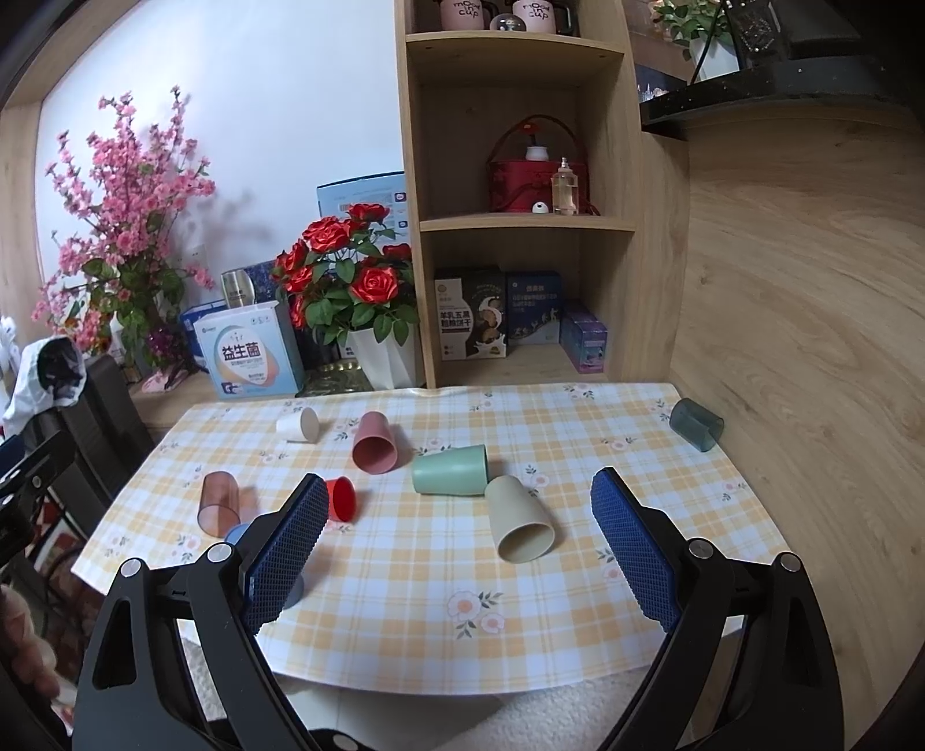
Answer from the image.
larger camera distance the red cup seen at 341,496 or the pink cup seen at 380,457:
the pink cup
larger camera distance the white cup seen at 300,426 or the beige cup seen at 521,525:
the white cup
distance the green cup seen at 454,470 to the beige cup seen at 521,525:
14.0 centimetres
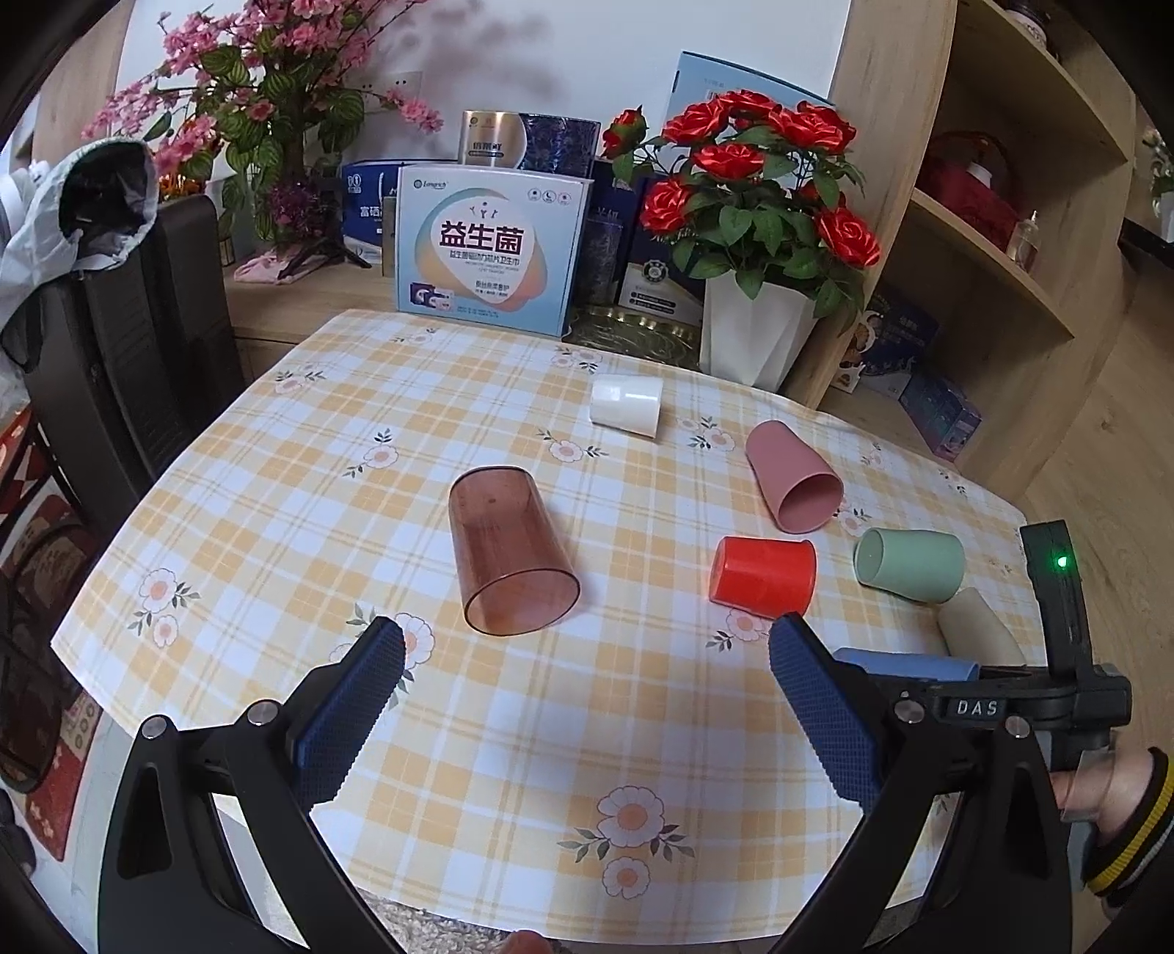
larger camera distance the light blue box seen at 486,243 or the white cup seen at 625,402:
the light blue box
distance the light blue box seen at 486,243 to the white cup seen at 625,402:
34.8 centimetres
